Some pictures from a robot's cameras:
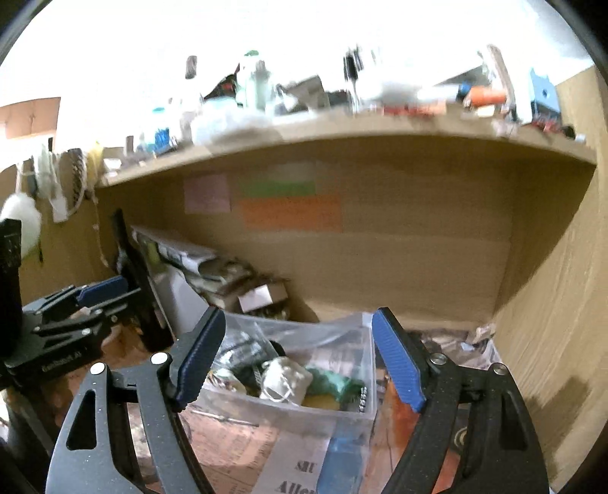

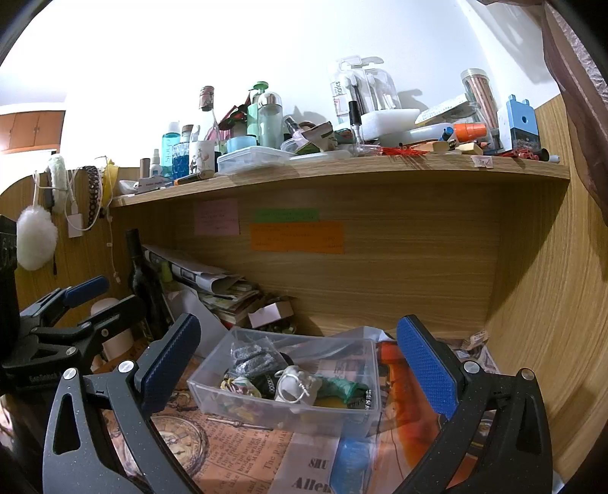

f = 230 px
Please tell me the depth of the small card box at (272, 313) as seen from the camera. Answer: 45.7 cm.
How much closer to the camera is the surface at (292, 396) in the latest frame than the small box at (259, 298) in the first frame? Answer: 18.5 cm.
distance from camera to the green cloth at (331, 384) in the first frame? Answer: 25.8 cm.
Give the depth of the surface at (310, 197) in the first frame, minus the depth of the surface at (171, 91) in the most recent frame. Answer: -13.1 cm.
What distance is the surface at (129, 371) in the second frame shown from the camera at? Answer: 6.1 cm.
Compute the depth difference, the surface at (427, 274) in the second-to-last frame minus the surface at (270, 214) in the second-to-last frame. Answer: -8.5 cm.
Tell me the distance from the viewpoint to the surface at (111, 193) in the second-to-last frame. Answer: 39.0 cm.
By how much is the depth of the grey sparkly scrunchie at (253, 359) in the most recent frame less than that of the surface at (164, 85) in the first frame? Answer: 13.4 cm.
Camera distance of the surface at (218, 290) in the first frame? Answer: 41.2 cm.
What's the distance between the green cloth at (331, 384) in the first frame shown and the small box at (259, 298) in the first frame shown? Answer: 22.2 cm.
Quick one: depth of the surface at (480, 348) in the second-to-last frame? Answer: 32.5 cm.
